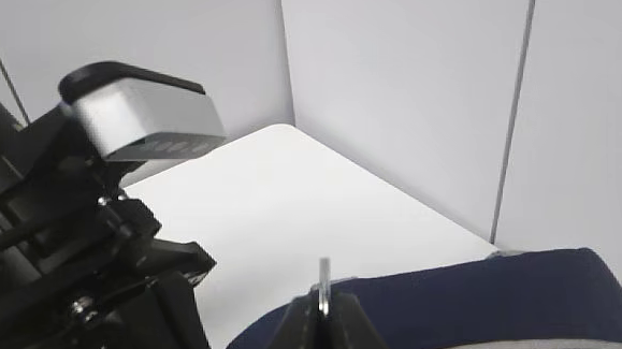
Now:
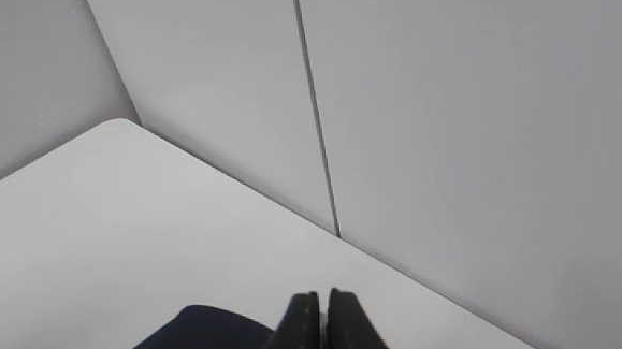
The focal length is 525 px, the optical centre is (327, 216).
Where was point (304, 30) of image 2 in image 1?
[519, 75]
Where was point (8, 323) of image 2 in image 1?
[217, 269]
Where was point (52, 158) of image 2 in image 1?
[229, 146]
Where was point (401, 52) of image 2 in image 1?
[611, 103]
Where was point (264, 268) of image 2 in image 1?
[428, 259]
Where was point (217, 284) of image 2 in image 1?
[389, 264]
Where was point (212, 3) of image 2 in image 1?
[429, 44]
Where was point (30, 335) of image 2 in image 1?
[237, 280]
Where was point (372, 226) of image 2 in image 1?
[530, 237]
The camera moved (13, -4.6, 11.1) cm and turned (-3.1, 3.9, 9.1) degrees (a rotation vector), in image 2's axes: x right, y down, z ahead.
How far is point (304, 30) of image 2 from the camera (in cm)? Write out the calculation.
Same point in image 1: (519, 75)
Lens distortion: small
With the camera's turn undone = (519, 75) rotated by (3.1, -3.9, -9.1) degrees = (456, 22)
Disparity in x = 456 − 304 = 152 px
Pixels from centre = 456 − 327 = 129 px
Depth = (focal length × move right − pixels from centre × move ahead) / disparity = (525 × 13 − 129 × 11.1) / 152 = (6825 − 1431.9) / 152 = 5393.1 / 152 = 35.5 cm
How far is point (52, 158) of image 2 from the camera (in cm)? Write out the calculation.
Same point in image 1: (229, 146)
Lens distortion: small
With the camera's turn undone = (229, 146) rotated by (3.1, -3.9, -9.1) degrees = (178, 135)
Disparity in x = 178 − 52 = 126 px
Pixels from centre = 178 − 327 = -149 px
Depth = (focal length × move right − pixels from centre × move ahead) / disparity = (525 × 13 − (-149) × 11.1) / 126 = (6825 − (-1653.9)) / 126 = 8478.9 / 126 = 67.3 cm
